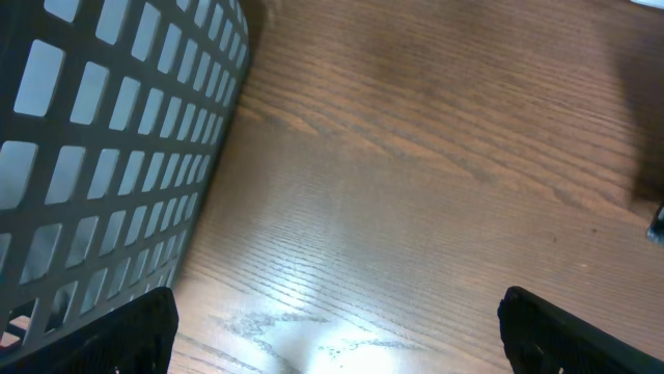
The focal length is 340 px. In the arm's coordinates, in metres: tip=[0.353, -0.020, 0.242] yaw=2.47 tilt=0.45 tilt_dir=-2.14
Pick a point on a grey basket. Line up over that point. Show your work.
Grey basket: at (122, 69)
Spot straight below the gripper: (345, 218)
Offset right in the picture: about -0.104 m
Offset up in the picture: about 0.089 m
Picture right, in the arm's axes = (cos(yaw), sin(yaw)) = (cos(2.47), sin(2.47)) = (-0.783, 0.622)
Picture up, in the arm's axes = (-sin(yaw), cos(yaw)) = (-0.622, -0.783)
Move = offset right * picture right + offset up * picture up = -0.104 * (-0.783, 0.622) + 0.089 * (-0.622, -0.783) = (0.026, -0.134) m
Target = tip + move = (0.353, -0.020) + (0.026, -0.134) = (0.379, -0.154) m
Distance to move = sqrt(0.026^2 + (-0.134)^2) = 0.136 m
Lined up before moving (within 0.02 m)? 0.136 >= 0.02, so no
